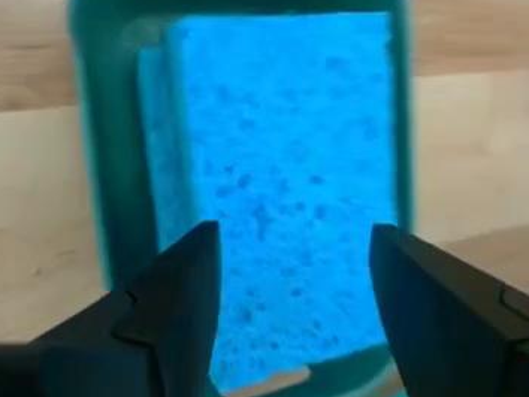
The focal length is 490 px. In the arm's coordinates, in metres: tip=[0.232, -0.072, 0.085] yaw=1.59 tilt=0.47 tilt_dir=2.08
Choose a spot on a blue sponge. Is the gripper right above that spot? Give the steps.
Blue sponge: at (284, 169)
Spot straight below the gripper: (254, 215)
Offset right in the picture ≈ 0.009 m
Offset up in the picture ≈ 0.013 m
Picture right, in the arm's axes = (cos(yaw), sin(yaw)) = (cos(1.59), sin(1.59)) = (-0.019, 1.000)
Picture up, in the arm's axes = (-sin(yaw), cos(yaw)) = (-1.000, -0.019)
Move = offset right × picture right + offset up × picture up = 0.009 × (-0.019, 1.000) + 0.013 × (-1.000, -0.019) = (-0.013, 0.009) m
Goal = tip + move = (0.232, -0.072) + (-0.013, 0.009) = (0.219, -0.063) m
Distance to move = √((-0.013)² + 0.009²) = 0.016 m
Lined up (within 0.02 m)? 0.016 < 0.02, so yes
